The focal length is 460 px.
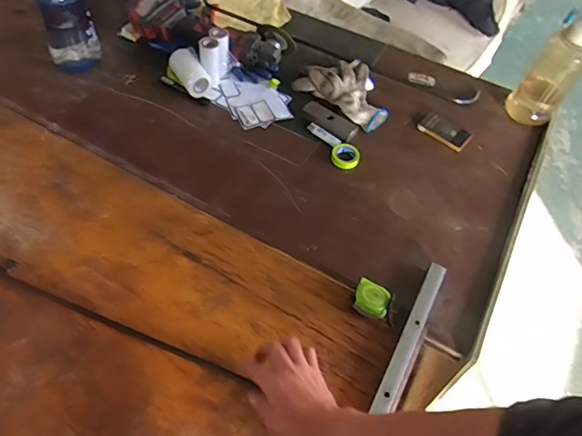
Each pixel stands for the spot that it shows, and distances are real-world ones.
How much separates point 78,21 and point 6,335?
69.9cm

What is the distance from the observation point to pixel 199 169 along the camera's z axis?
90.4 centimetres

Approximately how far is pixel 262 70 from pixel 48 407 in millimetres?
821

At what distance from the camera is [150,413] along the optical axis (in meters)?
0.636

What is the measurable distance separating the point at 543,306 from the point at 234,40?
138.0 centimetres

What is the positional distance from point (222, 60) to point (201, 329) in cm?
63.1

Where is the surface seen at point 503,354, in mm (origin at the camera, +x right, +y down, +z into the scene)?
(714, 468, 1630)

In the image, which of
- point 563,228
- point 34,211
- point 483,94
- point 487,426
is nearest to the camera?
point 487,426

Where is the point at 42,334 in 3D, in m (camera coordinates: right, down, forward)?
(-0.390, 0.183, 0.675)

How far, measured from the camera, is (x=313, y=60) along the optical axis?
109.1cm

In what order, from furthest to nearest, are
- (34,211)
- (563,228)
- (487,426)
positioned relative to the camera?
1. (563,228)
2. (34,211)
3. (487,426)

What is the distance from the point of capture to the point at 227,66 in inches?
41.59

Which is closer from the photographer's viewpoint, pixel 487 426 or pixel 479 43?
pixel 487 426

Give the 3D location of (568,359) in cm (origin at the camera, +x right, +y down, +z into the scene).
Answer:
(90.1, 46.6, 159.3)

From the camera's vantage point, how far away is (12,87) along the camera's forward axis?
981 mm

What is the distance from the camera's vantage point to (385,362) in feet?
2.373

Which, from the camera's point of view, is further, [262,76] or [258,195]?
[262,76]

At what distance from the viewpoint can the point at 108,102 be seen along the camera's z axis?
0.978 metres

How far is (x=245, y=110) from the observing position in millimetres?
1030

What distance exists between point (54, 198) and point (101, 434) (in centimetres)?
44.8

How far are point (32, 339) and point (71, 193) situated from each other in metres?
0.294

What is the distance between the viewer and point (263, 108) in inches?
41.00

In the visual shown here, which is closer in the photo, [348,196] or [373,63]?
[348,196]
